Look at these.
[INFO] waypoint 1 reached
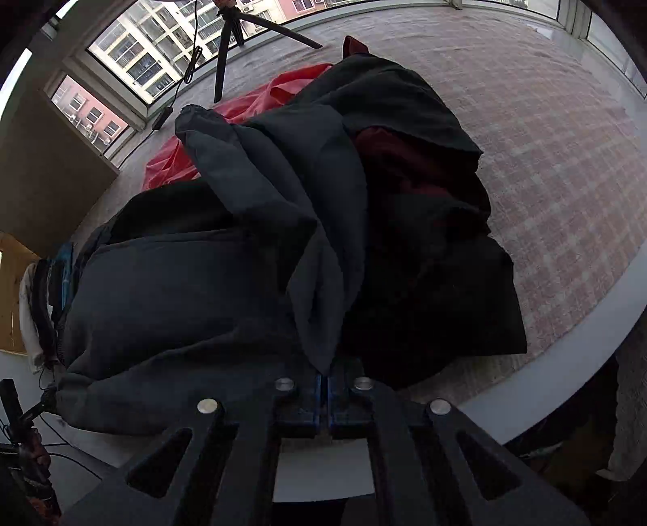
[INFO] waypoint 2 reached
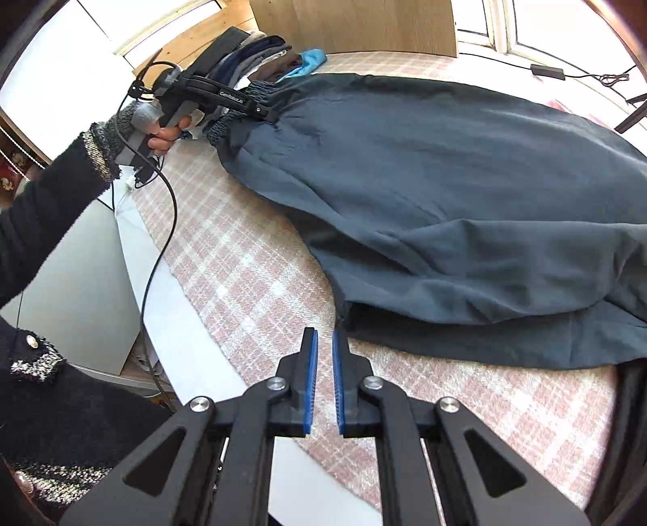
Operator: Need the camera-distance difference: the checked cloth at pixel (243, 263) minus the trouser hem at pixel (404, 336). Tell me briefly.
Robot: I'd say 3.7 inches.
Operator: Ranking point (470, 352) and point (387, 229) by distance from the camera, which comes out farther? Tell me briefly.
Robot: That would be point (387, 229).
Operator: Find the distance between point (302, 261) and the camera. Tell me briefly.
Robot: Depth: 7.9 inches.
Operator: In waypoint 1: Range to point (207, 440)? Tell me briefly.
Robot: Maybe 1.8 inches.
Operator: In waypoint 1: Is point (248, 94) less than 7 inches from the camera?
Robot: no
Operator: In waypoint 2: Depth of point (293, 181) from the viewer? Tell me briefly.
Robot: About 7.3 inches.
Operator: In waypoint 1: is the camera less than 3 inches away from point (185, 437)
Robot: yes
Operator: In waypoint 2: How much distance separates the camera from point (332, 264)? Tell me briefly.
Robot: The depth is 6.2 inches.
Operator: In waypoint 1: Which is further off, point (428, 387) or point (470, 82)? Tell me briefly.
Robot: Point (470, 82), I'd say.
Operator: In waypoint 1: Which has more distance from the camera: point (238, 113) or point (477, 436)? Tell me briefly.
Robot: The farther one is point (238, 113).
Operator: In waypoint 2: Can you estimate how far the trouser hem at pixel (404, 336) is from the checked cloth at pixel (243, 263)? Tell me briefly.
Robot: About 6.3 inches apart.
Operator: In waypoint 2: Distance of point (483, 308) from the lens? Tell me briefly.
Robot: Somewhere near 4.6 inches.
